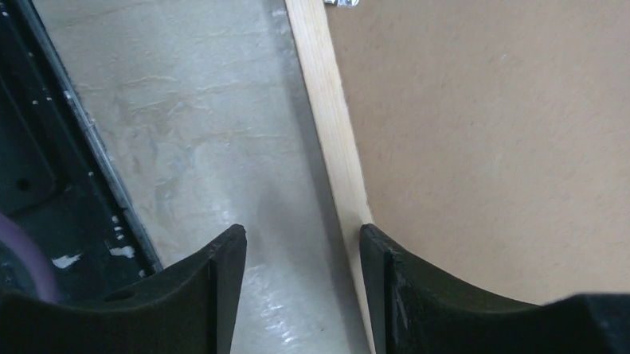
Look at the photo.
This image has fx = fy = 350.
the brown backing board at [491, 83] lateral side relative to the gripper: Right.
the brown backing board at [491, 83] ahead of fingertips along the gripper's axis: 0.052 m.
